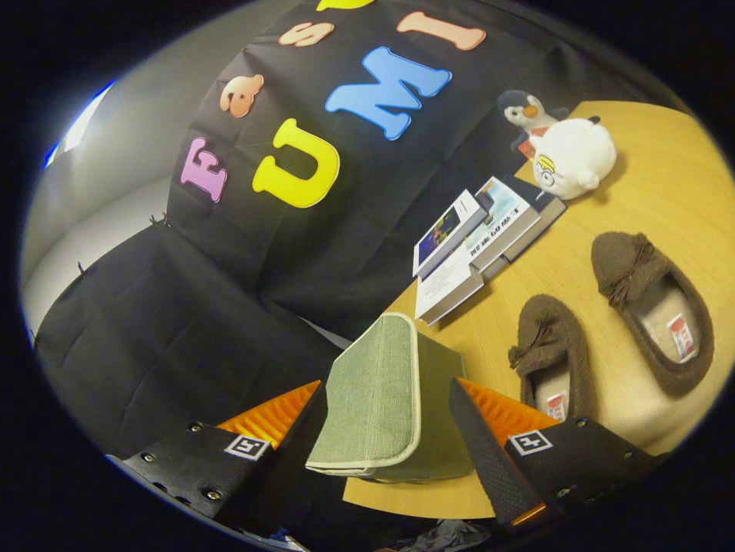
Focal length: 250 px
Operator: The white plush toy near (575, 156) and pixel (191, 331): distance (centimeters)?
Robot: 125.7
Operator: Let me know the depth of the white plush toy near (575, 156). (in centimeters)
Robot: 26.0
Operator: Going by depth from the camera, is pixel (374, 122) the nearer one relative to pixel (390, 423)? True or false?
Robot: False.
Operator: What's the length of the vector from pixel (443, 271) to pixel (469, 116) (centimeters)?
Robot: 58.2
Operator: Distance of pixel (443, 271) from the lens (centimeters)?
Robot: 54.4
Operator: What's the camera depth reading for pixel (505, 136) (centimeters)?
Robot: 59.4
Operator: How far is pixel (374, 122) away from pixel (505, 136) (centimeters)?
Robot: 42.7
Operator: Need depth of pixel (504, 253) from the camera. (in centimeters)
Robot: 43.4
